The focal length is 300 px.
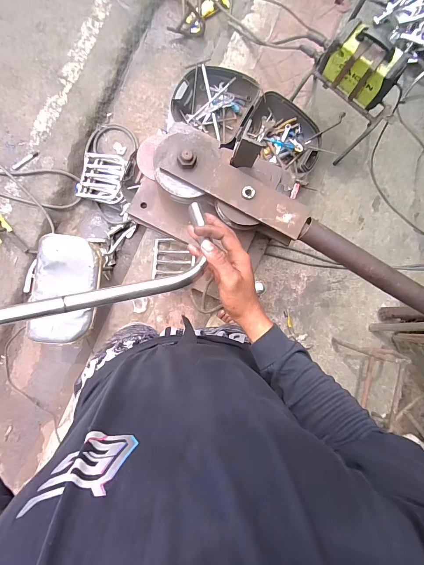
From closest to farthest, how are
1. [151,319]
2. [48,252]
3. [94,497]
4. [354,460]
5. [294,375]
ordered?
[94,497], [354,460], [294,375], [48,252], [151,319]

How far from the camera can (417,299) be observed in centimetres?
58.1

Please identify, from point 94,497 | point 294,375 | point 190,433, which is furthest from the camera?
point 294,375

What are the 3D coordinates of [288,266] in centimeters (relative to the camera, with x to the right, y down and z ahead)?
(39.4, -8.1, 155.7)

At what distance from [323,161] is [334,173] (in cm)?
8.9

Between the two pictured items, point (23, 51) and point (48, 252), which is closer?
point (48, 252)

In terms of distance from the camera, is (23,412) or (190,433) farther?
(23,412)

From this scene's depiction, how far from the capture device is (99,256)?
1344mm

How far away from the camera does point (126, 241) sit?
1.63 m

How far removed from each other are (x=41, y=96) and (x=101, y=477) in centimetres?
195.0

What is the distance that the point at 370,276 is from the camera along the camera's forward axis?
57.8cm

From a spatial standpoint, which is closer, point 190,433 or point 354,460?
point 190,433

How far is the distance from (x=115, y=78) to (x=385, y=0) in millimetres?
1543

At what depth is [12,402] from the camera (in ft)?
5.12

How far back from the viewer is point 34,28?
159.6cm

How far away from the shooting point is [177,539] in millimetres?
164

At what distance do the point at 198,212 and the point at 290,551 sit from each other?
41.5 cm

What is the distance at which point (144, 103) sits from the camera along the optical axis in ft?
5.58

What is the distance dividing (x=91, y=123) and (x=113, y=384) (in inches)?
67.03

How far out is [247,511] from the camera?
0.569ft

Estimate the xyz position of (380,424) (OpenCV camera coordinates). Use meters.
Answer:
(0.834, 0.704, 1.489)

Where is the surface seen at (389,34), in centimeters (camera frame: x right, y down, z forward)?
(93.4, -130.2, 158.0)

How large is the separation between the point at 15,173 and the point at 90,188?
0.37 meters
